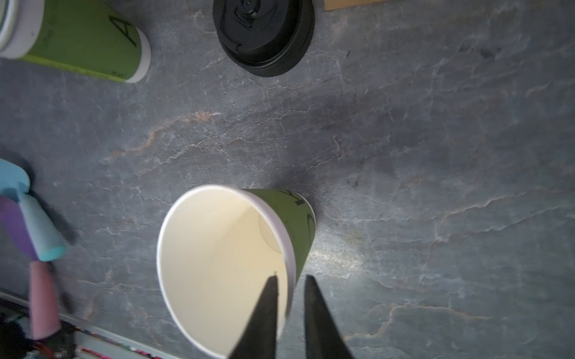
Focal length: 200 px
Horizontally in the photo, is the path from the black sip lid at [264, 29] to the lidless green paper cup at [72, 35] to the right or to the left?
Left.

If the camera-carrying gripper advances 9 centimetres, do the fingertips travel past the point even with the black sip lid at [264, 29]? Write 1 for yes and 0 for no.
0

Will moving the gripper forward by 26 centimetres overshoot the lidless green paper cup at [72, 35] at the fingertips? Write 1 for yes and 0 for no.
1

